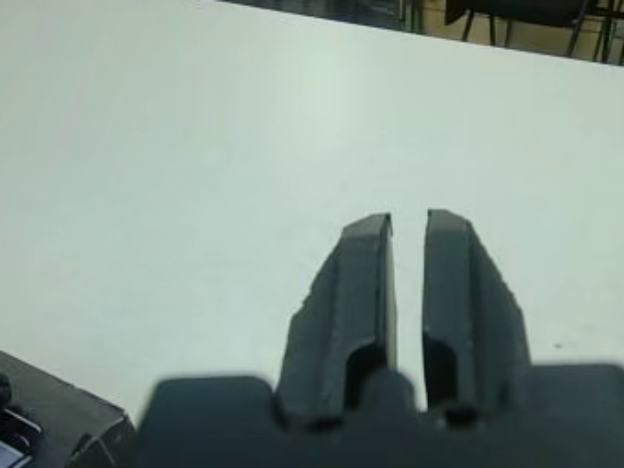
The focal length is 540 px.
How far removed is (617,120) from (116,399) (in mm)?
406

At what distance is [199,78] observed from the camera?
1.725ft

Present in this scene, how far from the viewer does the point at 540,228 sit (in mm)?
301

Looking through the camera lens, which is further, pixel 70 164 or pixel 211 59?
pixel 211 59

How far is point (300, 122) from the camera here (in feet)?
1.431

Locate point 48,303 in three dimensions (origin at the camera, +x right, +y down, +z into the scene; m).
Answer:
(-0.121, 0.033, 0.278)

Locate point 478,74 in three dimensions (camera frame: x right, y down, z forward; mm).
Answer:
(159, -154, 509)

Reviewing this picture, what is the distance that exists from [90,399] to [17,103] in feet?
1.223

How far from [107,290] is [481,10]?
2.226 meters

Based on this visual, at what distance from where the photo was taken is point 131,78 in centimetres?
53.0

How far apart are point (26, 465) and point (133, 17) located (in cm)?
63.7

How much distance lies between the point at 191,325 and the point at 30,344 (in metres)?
0.066

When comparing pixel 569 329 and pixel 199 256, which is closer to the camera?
pixel 569 329

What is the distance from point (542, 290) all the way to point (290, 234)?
14.0 centimetres

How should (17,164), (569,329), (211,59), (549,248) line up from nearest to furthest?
(569,329) → (549,248) → (17,164) → (211,59)

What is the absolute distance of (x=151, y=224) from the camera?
32.8 centimetres

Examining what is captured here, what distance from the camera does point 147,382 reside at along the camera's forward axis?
232 millimetres

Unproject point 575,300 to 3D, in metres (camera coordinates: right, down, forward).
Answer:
(0.128, 0.032, 0.250)

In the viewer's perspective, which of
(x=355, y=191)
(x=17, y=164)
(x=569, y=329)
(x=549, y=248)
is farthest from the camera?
(x=17, y=164)

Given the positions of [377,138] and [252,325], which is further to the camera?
[377,138]

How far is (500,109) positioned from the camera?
0.442 meters

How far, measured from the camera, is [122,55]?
585 millimetres

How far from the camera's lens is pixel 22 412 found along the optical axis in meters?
0.190
